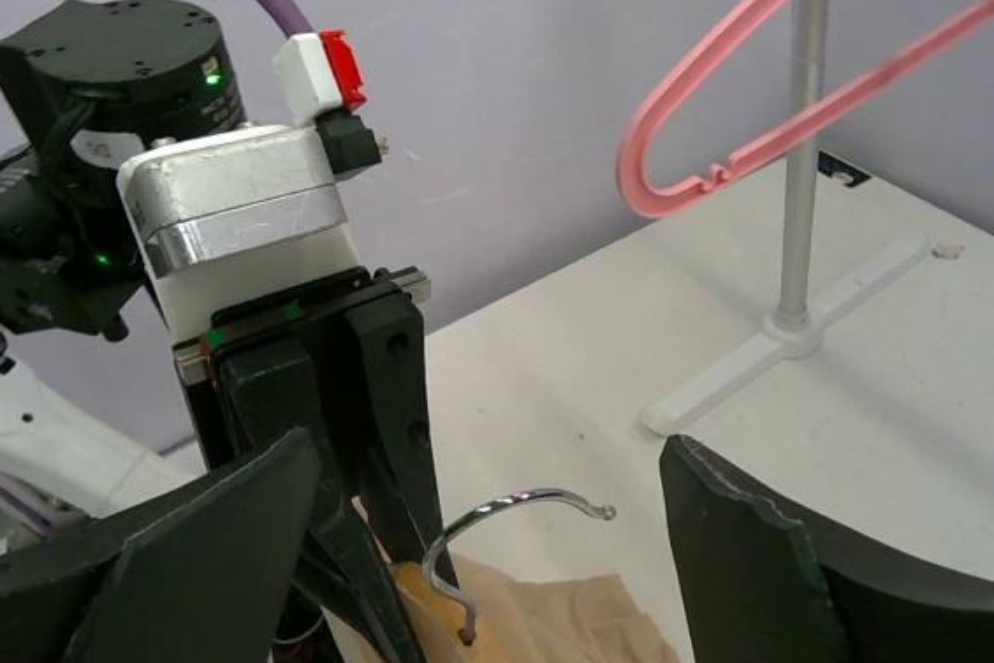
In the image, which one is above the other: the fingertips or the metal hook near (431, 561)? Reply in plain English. In the image, the fingertips are above the metal hook near (431, 561).
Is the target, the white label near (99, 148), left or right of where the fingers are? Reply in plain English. Going by the photo, left.
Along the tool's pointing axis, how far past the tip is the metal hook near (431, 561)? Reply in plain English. The metal hook near (431, 561) is 0.4 inches ahead.
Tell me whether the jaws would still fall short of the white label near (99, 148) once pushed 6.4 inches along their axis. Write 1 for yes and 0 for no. 0
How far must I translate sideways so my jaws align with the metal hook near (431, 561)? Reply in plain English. Should be 0.8 inches to the left.
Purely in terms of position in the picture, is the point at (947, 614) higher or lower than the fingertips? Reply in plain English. The point at (947, 614) is lower in the picture.
